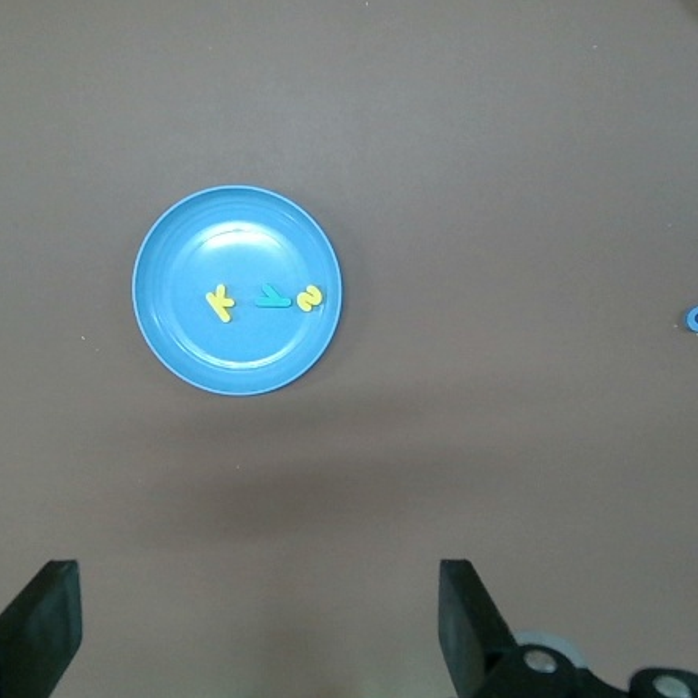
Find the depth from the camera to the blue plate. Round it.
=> 60 centimetres
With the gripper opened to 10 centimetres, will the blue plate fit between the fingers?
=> no
